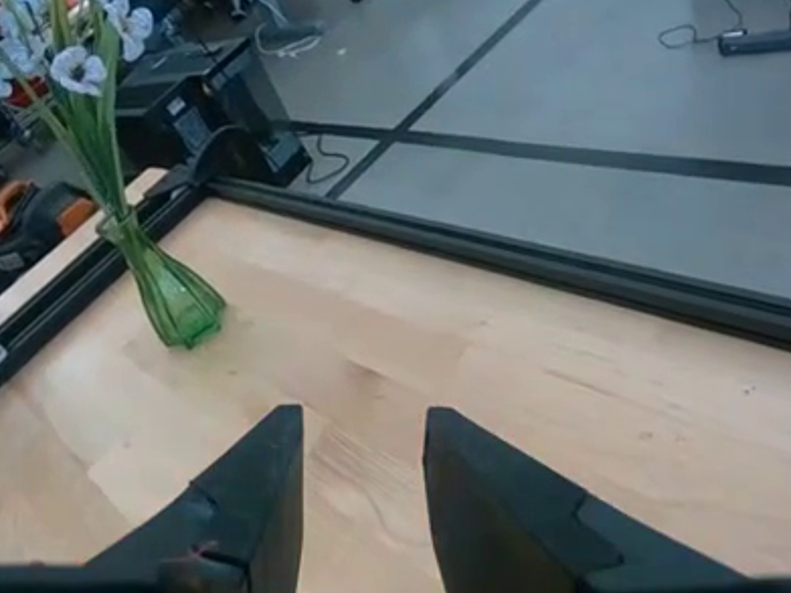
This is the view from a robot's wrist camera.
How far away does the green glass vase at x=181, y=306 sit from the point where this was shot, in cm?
55.8
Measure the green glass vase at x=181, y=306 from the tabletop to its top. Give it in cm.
11.8
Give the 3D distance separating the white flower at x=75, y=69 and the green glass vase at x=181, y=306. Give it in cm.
20.9
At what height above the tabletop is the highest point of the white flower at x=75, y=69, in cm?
25.0
